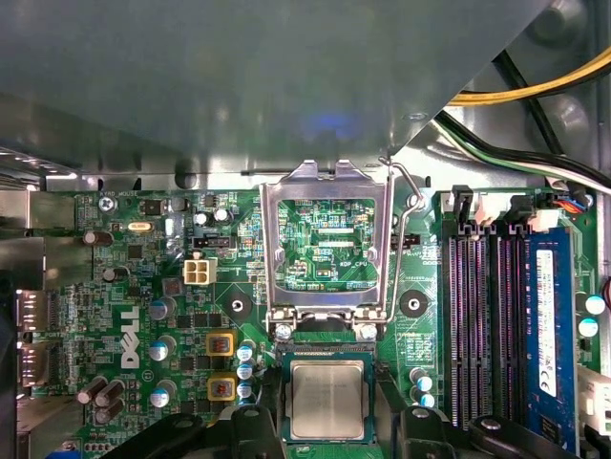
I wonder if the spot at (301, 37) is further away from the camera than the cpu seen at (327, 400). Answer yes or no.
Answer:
No
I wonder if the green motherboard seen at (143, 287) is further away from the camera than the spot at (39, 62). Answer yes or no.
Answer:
Yes
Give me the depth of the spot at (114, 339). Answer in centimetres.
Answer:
Approx. 16.0 centimetres
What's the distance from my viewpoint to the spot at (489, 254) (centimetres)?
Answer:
Approx. 15.9 centimetres
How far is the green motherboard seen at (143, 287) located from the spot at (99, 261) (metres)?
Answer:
Approx. 0.022 metres
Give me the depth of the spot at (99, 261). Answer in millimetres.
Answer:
Approx. 161 millimetres
